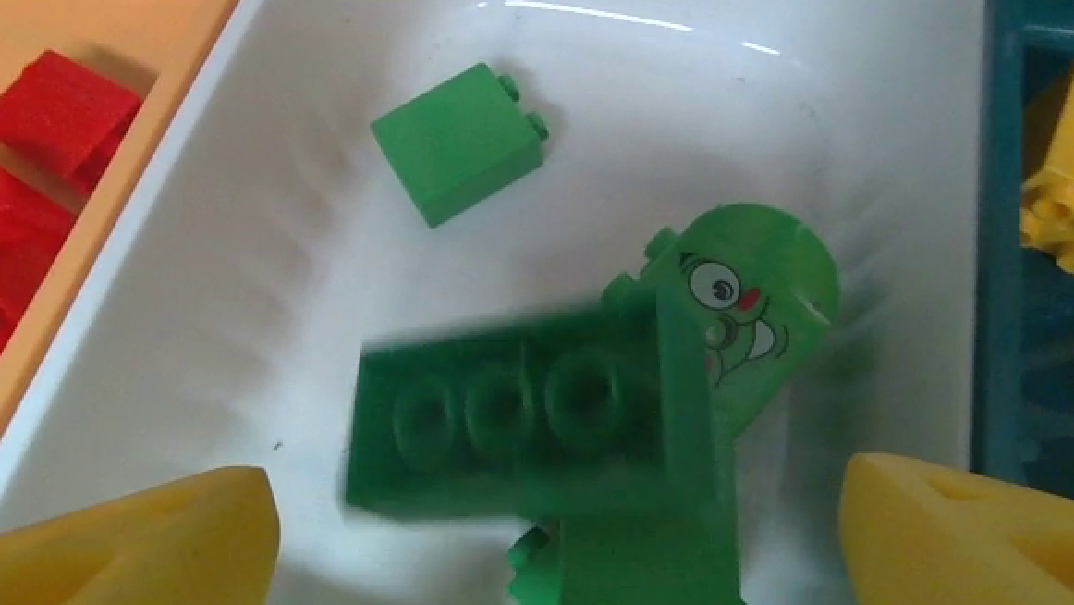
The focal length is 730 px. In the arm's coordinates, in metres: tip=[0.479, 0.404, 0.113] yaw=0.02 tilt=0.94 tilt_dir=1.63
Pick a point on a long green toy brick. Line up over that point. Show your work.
Long green toy brick: pixel (501, 417)
Where the gripper would land: (565, 531)
Offset right in the image ≈ -0.009 m
Offset up in the image ≈ 0.016 m
Image right, in the arm's axes = (cos(yaw), sin(yaw)) = (cos(0.02), sin(0.02)) = (1.000, 0.020)
Image up, in the arm's axes = (-sin(yaw), cos(yaw)) = (-0.020, 1.000)
Move = offset right · image right + offset up · image up = -0.009 · (1.000, 0.020) + 0.016 · (-0.020, 1.000) = (-0.009, 0.016) m
Goal = tip + move = (0.479, 0.404) + (-0.009, 0.016) = (0.470, 0.420) m
Length of the move = √((-0.009)² + 0.016²) = 0.018 m
Already lined up (within 0.02 m)? 0.018 < 0.02, so yes
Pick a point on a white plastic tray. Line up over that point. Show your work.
White plastic tray: pixel (834, 58)
Where the gripper would land: (565, 531)
Offset right in the image ≈ 0.077 m
Offset up in the image ≈ 0.121 m
Image right, in the arm's axes = (cos(yaw), sin(yaw)) = (cos(0.02), sin(0.02)) = (1.000, 0.020)
Image up, in the arm's axes = (-sin(yaw), cos(yaw)) = (-0.020, 1.000)
Move = offset right · image right + offset up · image up = 0.077 · (1.000, 0.020) + 0.121 · (-0.020, 1.000) = (0.075, 0.123) m
Goal = tip + move = (0.479, 0.404) + (0.075, 0.123) = (0.554, 0.527) m
Length of the move = √(0.075² + 0.123²) = 0.144 m
Already lined up (within 0.02 m)? 0.144 ≥ 0.02, so no
